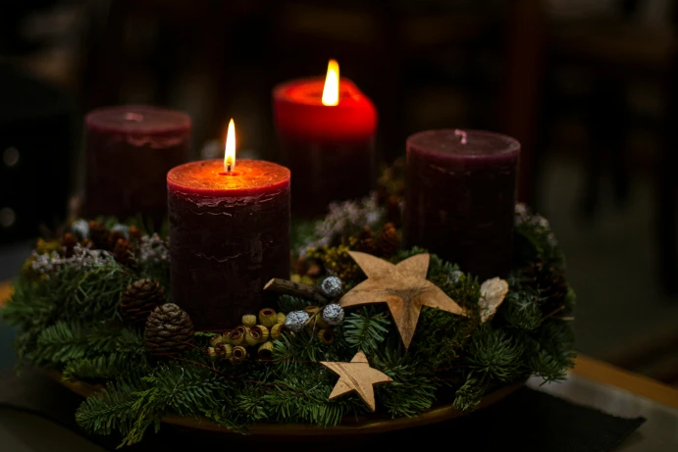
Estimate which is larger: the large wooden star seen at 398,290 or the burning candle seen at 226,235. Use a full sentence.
Between the burning candle seen at 226,235 and the large wooden star seen at 398,290, the bigger item is the burning candle.
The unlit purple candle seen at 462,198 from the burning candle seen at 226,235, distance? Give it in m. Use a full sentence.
The straight-line distance between the unlit purple candle seen at 462,198 and the burning candle seen at 226,235 is 0.150 m.
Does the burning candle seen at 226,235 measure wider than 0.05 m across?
Yes
